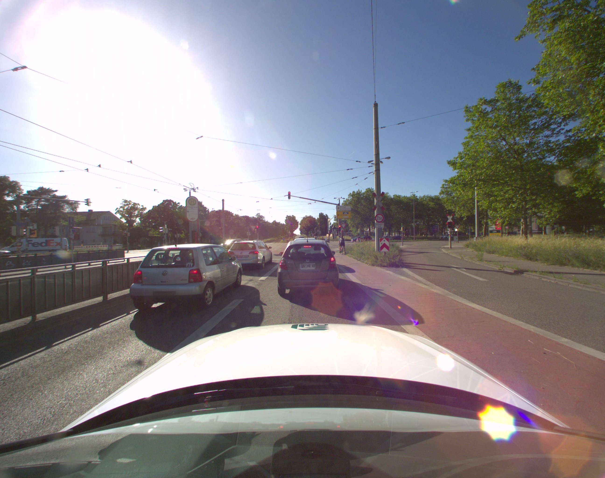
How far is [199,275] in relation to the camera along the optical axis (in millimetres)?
4885

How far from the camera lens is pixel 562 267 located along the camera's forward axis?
9.59 m

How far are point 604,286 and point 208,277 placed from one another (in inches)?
422

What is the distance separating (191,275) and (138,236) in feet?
198

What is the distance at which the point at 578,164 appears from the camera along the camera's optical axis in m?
19.0

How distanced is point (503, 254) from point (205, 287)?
721 inches

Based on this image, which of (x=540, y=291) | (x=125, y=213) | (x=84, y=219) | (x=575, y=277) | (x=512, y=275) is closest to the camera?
(x=540, y=291)

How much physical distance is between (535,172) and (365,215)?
56492 mm

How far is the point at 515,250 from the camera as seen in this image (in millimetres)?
13026

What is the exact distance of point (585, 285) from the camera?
22.3ft

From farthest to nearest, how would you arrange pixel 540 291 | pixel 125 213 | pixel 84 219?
1. pixel 84 219
2. pixel 125 213
3. pixel 540 291

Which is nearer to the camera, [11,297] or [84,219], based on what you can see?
[11,297]

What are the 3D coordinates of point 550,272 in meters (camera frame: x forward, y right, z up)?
(8.82, 9.47, -1.32)

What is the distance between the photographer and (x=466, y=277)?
8.71m

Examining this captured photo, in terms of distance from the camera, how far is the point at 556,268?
9.52 metres

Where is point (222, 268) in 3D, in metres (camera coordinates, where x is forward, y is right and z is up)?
(5.90, -2.20, -0.79)

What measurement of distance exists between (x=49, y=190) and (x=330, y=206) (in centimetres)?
8786

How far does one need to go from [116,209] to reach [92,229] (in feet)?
38.1

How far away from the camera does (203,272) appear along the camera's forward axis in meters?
4.97

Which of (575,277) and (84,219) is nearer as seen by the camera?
(575,277)

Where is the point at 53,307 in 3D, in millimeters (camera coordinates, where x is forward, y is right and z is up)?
(4446, -4983, -1352)

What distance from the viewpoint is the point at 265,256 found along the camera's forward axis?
40.7ft

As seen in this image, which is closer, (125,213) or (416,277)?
(416,277)
